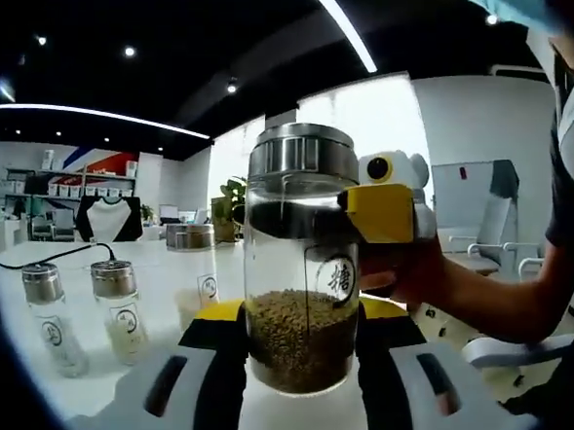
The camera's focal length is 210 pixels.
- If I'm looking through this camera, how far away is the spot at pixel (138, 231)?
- I'd say 0.934 meters.
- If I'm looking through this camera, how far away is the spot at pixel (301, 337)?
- I'd say 0.074 meters.
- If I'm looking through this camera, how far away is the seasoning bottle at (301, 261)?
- I'd say 0.079 meters.
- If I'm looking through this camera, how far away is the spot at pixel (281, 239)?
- I'd say 0.080 meters.
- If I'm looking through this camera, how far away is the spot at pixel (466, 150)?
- I'd say 1.435 meters.
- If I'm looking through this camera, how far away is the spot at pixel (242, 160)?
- I'd say 3.612 meters.
